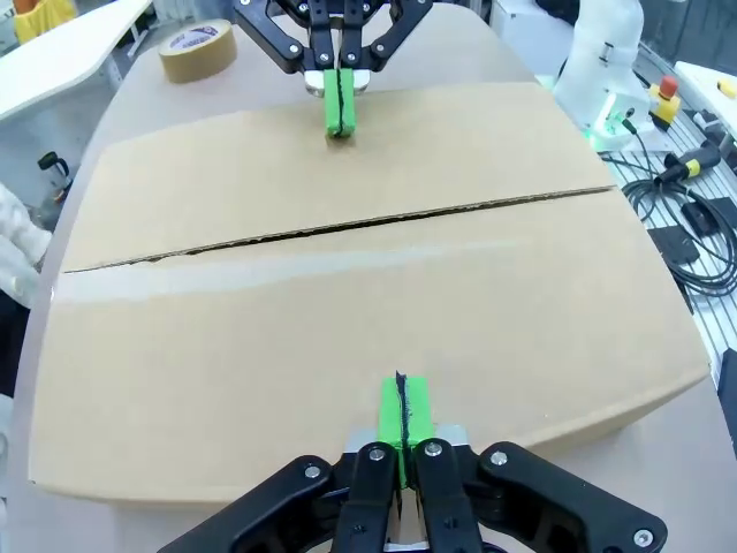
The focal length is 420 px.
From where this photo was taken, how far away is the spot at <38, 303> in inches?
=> 12.5 inches
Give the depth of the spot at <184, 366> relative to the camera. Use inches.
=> 6.3 inches
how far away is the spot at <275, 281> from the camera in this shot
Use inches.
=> 7.1 inches
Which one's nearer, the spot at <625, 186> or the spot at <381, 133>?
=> the spot at <381, 133>
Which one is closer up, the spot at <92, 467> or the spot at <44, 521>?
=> the spot at <92, 467>
